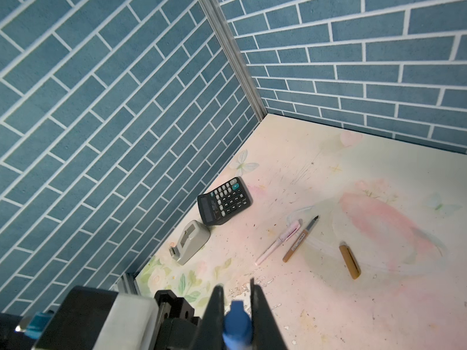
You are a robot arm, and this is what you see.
Were the loose gold cap at [349, 261] exchanged with an item placed at the very middle of the picture, in which direction, left or right, would the loose gold cap at [349, 261] be carried?
Answer: left
From the camera's view, to sweep the uncapped gold pen at [301, 239] away from the gripper, do you sweep to the left?
Answer: no
